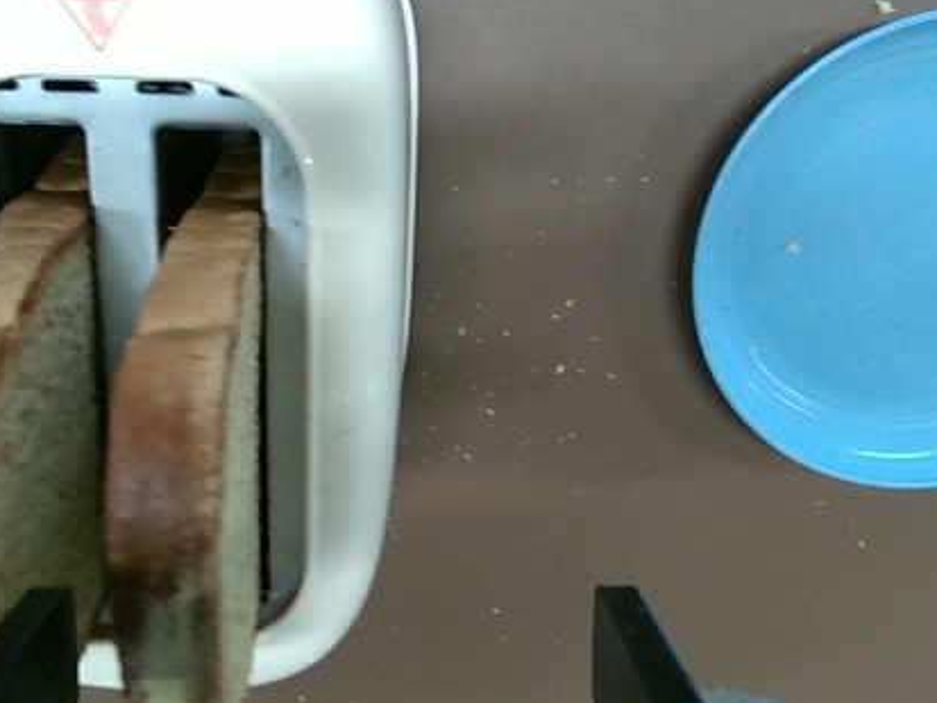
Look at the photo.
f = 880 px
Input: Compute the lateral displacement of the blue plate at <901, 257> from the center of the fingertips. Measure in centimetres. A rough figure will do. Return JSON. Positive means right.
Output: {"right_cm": 22}
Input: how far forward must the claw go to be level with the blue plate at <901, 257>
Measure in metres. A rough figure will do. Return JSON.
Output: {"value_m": 0.20}
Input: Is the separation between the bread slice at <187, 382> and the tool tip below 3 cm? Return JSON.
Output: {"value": false}
